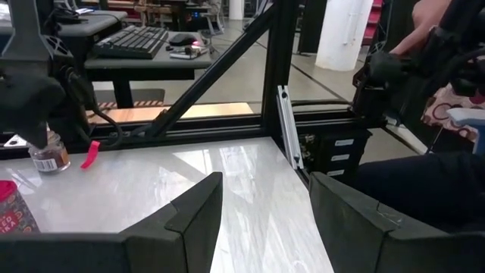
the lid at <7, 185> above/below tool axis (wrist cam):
down by 68 mm
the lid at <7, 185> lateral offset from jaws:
left by 241 mm
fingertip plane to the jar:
221 mm
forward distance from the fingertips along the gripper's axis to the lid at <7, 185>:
109 mm
